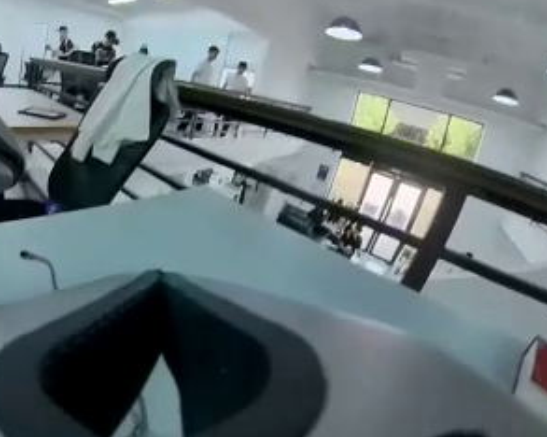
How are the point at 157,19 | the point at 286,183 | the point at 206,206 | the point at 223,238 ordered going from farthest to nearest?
the point at 157,19 → the point at 286,183 → the point at 206,206 → the point at 223,238

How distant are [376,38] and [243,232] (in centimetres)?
653.2

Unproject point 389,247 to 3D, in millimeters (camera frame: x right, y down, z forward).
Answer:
(2185, 589, 5683)

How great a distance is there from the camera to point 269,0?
4.07 metres

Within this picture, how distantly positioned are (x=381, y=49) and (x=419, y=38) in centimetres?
81.5

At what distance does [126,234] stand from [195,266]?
142 millimetres

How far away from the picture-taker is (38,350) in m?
0.05

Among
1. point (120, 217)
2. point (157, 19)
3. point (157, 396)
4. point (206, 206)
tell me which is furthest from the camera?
point (157, 19)

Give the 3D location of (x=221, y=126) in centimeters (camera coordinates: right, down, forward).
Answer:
(-86.3, -159.4, 471.5)

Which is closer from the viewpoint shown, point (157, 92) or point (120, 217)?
point (120, 217)

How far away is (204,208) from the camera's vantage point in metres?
0.70

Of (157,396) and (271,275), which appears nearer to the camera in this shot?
(157,396)

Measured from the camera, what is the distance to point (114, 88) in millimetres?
757

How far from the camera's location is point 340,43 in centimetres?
571.8

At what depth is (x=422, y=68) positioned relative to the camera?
17.887ft

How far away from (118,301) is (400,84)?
22.561ft

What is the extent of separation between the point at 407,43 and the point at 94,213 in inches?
260.13

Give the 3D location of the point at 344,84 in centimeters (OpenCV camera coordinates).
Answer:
(170.7, -281.0, 598.6)

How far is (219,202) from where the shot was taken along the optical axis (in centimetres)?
76.1

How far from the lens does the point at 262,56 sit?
470.4 cm

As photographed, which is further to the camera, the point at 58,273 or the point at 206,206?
the point at 206,206

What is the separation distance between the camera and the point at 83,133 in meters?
0.78

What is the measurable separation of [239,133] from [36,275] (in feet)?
16.36
